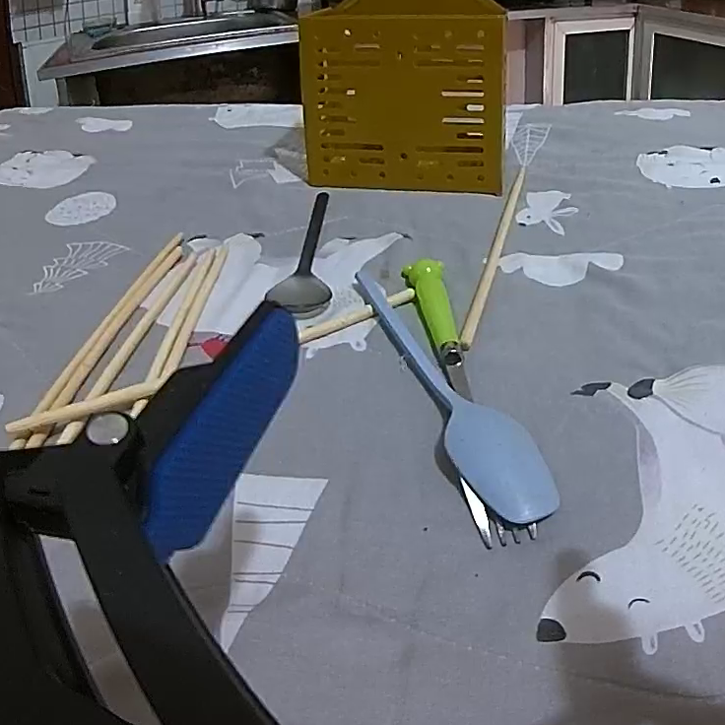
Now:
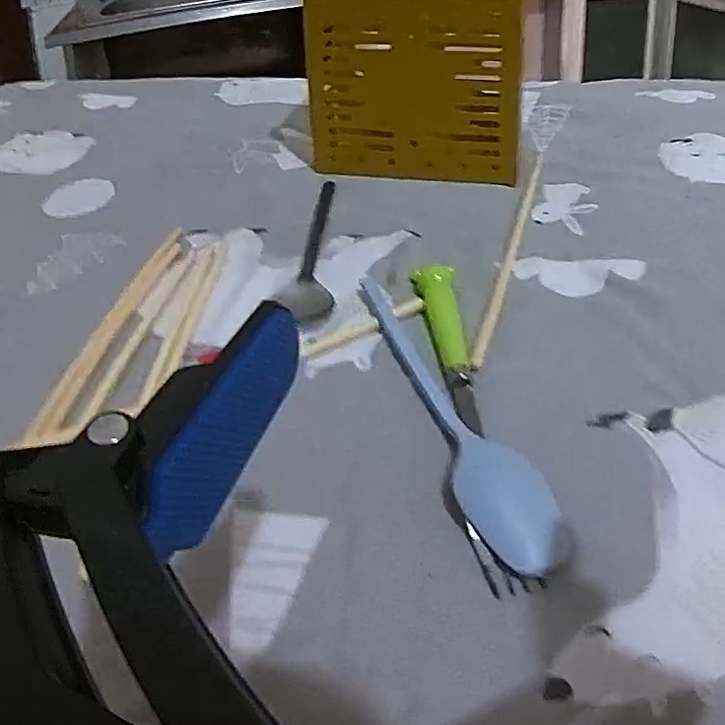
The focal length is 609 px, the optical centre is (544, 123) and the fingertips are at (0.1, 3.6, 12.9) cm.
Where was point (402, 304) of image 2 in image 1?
[395, 294]
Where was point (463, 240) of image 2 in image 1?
[452, 241]
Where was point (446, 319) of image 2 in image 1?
[436, 305]
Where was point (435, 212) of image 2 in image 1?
[425, 217]
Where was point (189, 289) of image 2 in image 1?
[191, 285]
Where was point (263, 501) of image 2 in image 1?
[262, 467]
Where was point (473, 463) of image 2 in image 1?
[464, 426]
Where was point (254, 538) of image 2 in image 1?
[253, 499]
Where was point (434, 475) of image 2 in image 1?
[427, 437]
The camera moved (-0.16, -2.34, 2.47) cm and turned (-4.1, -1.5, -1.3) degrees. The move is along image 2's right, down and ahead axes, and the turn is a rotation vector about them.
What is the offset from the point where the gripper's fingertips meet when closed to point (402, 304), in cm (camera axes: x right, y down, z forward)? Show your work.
Match in image 1: (395, 294)
Lens distortion: small
Without the rotation = (395, 294) rotated by (4.1, 1.5, 1.3) degrees = (411, 244)
Shift in y = 244 - 304 = -60 px
Pixels from centre = 244 - 123 = 121 px
Depth = (focal length × move down - pixels from centre × move ahead) / shift = (609 × (-2.34) - 121 × 2.47) / (-60) = (-1425.06 - 298.87) / (-60) = -1723.93 / (-60) = 28.7 cm
Right of the camera ≈ -7.1 cm
Down from the camera ≈ 9.0 cm
From the fingertips = (right, down, depth) - fingertips = (-7.1, 9.0, 28.7) - (0.1, 3.6, 12.9) = (-7.2, 5.4, 15.8) cm
Between the fingers? no
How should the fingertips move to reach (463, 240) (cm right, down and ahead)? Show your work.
Match in image 1: (452, 241)
Lens distortion: small
Without the rotation = (452, 241) rotated by (4.1, 1.5, 1.3) degrees = (467, 194)
Shift in y = 194 - 240 = -46 px
Pixels from centre = 194 - 123 = 71 px
Depth = (focal length × move down - pixels from centre × move ahead) / shift = (609 × (-2.34) - 71 × 2.47) / (-46) = (-1425.06 - 175.37) / (-46) = -1600.43 / (-46) = 34.8 cm
Right of the camera = (x - centre x) × depth / focal length = (463 - 544) × 34.8 / 609 = -4.6 cm
Down from the camera = (y - centre y) × depth / focal length = (240 - 123) × 34.8 / 609 = 6.7 cm
From the fingertips = (right, down, depth) - fingertips = (-4.6, 6.7, 34.8) - (0.1, 3.6, 12.9) = (-4.7, 3.1, 21.9) cm
Between the fingers? no
